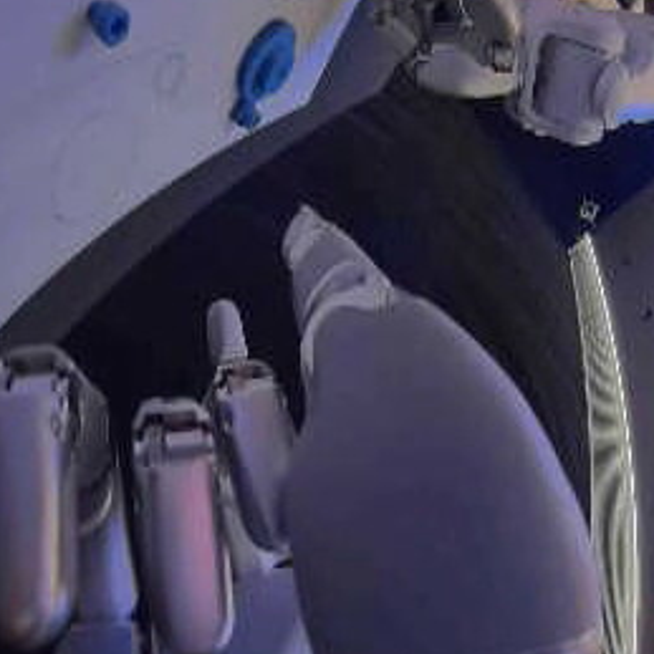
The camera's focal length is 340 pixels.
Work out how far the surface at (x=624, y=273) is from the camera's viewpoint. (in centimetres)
172.4 cm
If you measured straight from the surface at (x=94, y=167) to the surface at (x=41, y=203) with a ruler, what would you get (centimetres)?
3.6 cm
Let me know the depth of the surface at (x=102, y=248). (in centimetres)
23.2 cm
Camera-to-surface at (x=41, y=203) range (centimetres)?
13.8 cm
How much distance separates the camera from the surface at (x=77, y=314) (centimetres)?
24.2 cm
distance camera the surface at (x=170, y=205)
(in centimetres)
29.5 cm
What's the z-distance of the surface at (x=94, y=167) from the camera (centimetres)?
16.4 cm
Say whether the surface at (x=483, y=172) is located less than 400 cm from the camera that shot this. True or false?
true
